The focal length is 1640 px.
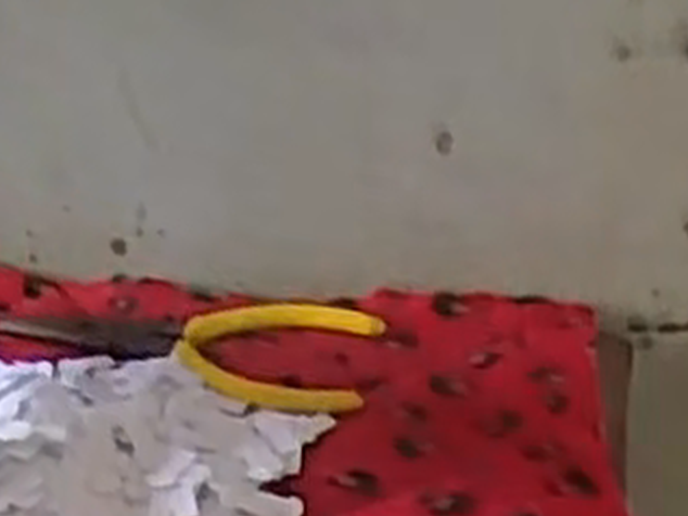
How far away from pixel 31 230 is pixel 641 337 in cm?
20.7

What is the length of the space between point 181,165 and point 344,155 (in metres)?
0.05

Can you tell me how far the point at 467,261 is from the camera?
537 millimetres

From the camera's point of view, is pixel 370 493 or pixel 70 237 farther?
pixel 70 237

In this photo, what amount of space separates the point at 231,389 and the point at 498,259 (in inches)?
3.90

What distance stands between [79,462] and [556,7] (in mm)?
189

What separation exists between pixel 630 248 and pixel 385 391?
93 millimetres

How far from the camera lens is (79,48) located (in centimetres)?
50.4

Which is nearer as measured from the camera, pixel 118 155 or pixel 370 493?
pixel 370 493

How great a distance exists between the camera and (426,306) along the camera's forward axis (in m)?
0.53

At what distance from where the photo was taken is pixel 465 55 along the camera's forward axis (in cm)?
49.7

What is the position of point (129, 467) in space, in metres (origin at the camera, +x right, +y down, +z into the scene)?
(-0.062, 0.060, 0.467)

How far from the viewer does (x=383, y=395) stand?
501mm

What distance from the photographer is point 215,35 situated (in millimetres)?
493

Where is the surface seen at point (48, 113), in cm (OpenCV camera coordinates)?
(-9.4, -4.6, 52.3)

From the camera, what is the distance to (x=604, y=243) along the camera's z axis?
20.89 inches

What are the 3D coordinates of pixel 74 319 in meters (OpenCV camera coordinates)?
(-0.088, 0.020, 0.530)

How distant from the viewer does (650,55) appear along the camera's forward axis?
490 mm

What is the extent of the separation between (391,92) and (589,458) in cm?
12.5

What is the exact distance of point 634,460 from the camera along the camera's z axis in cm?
56.7
